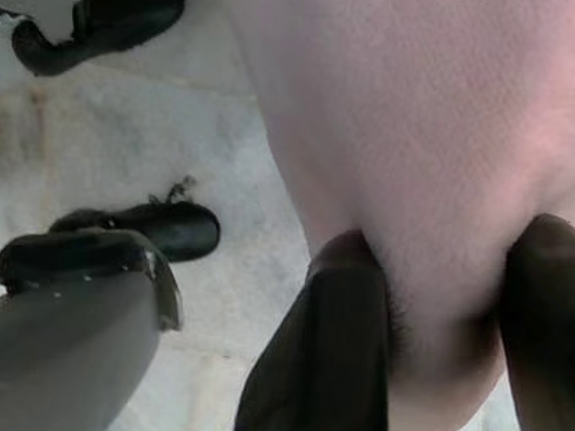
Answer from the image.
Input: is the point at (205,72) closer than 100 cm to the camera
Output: Yep.
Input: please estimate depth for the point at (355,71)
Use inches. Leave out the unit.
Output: 2.7
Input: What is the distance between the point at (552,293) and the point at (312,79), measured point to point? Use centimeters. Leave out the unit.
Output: 4.0
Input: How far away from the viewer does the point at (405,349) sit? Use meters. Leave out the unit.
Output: 0.080
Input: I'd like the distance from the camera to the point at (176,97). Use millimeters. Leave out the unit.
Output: 679
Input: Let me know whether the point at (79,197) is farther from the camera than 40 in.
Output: Nope.
